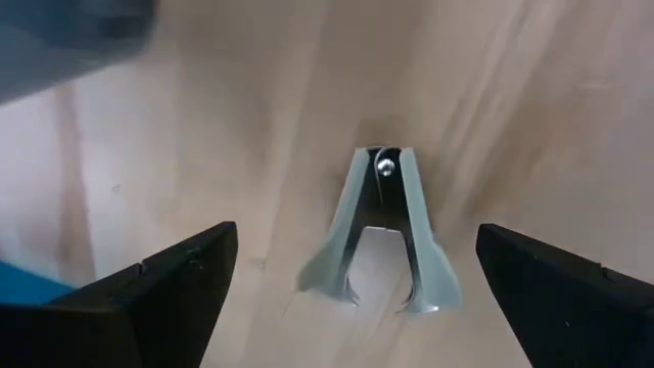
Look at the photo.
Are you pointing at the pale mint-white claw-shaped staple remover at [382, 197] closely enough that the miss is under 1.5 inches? yes
